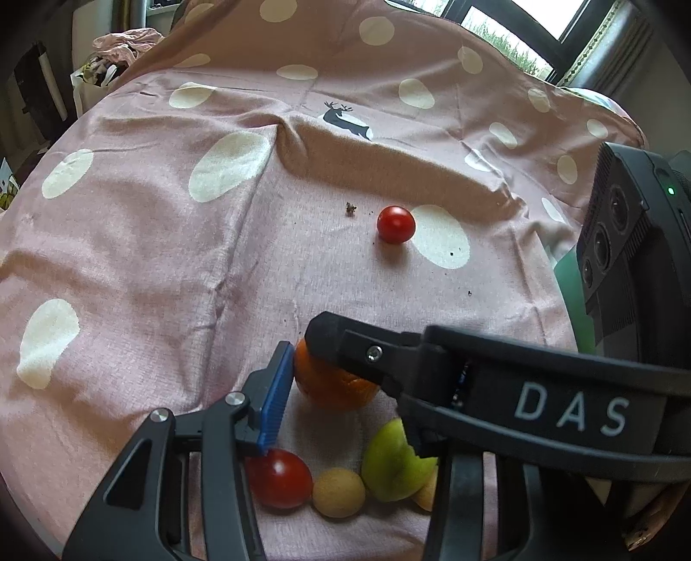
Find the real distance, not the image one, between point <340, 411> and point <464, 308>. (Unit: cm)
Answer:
Roughly 12.9 cm.
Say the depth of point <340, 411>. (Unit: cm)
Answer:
Roughly 10.6 cm.
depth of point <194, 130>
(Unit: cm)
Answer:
Roughly 17.9 cm.
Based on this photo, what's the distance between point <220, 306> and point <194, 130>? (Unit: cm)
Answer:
Roughly 17.8 cm.
